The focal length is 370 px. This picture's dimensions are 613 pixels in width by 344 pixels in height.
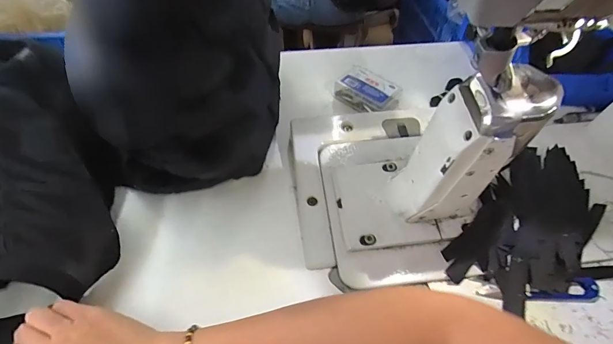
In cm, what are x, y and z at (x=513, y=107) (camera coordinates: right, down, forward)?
(14.5, -4.5, 25.7)

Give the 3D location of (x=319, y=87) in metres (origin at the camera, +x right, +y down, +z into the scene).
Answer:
(0.020, -0.130, 0.564)

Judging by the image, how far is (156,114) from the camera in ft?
1.02

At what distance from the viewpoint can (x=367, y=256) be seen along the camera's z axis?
0.38 metres

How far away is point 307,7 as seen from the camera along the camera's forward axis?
1.18 m

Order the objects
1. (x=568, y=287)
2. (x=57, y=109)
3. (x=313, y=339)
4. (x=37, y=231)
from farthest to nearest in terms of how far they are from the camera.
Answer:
(x=57, y=109)
(x=568, y=287)
(x=37, y=231)
(x=313, y=339)

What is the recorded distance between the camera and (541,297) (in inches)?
13.98

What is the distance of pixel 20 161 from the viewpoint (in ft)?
1.11

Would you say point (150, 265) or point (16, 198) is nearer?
point (16, 198)

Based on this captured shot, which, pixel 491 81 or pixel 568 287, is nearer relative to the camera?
pixel 491 81

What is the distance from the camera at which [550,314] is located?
34.9cm

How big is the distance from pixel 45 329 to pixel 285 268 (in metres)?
0.21

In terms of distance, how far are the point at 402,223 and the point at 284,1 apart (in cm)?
100.1

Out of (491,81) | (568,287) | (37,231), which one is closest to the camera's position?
(491,81)

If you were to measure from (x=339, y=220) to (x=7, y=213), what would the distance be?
0.31 meters

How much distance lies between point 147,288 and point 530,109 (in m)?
0.37

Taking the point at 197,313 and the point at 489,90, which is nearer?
the point at 489,90

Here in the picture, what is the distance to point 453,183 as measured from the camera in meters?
0.33

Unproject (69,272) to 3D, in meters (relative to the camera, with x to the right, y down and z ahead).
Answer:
(-0.213, 0.090, 0.329)

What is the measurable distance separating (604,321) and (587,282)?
36 millimetres

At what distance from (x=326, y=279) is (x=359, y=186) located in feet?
0.36

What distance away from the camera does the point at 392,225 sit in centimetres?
39.0

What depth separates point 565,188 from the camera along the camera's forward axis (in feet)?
1.32
